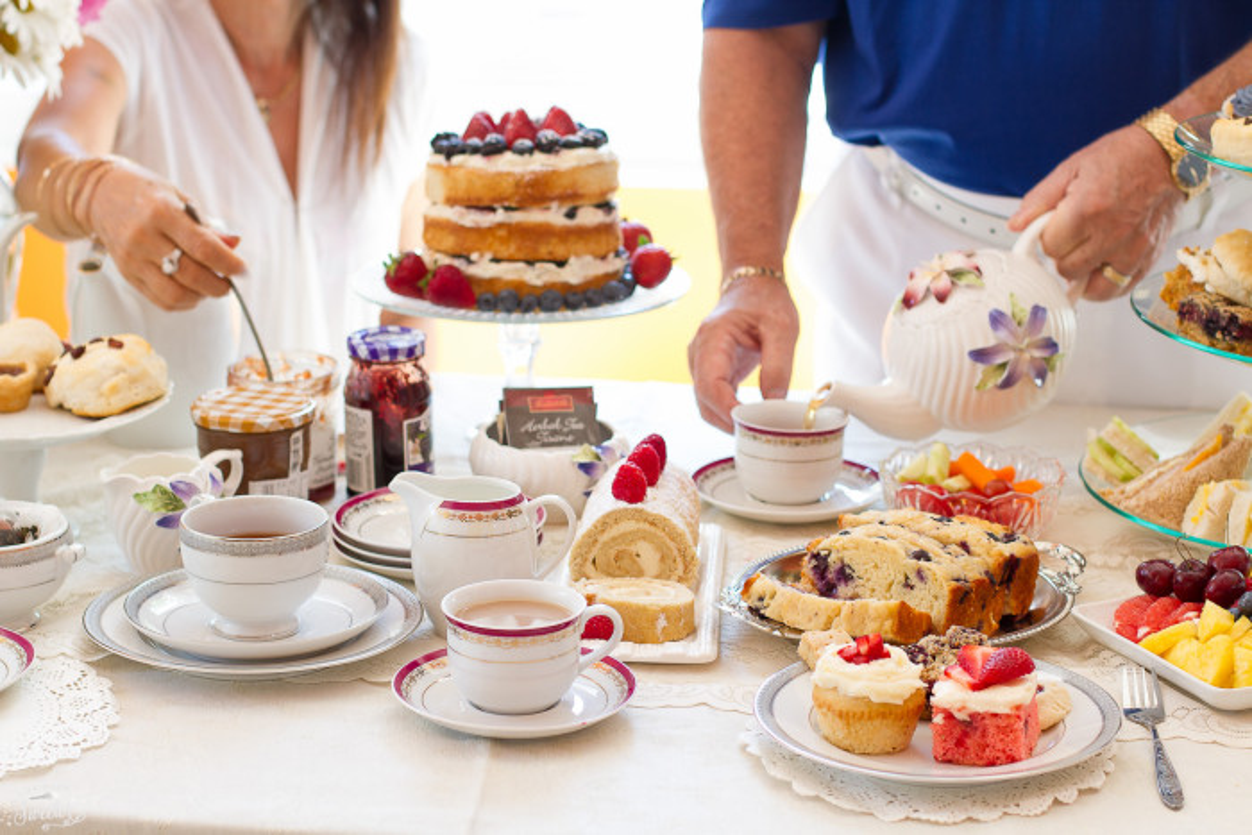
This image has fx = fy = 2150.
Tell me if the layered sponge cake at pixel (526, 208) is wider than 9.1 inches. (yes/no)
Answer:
no
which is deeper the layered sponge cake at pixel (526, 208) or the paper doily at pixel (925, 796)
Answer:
the layered sponge cake
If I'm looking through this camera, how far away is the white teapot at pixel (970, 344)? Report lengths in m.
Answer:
approx. 1.503 meters
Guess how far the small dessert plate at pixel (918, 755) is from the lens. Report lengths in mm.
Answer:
approx. 1205 millimeters
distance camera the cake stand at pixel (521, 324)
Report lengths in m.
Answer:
approx. 1.764 meters
